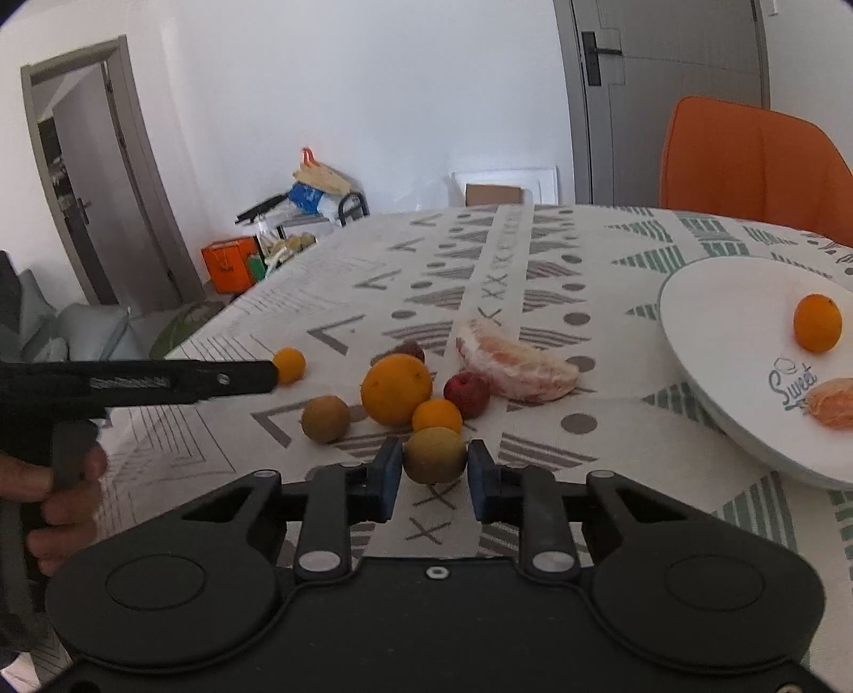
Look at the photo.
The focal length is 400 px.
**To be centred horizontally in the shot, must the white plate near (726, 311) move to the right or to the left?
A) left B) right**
A

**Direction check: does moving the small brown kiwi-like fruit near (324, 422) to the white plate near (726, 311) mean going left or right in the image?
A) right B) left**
A

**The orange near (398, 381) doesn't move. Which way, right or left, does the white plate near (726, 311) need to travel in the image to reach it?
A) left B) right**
A

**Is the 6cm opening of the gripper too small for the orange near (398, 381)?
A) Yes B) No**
B

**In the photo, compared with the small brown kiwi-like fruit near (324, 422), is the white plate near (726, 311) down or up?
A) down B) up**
B

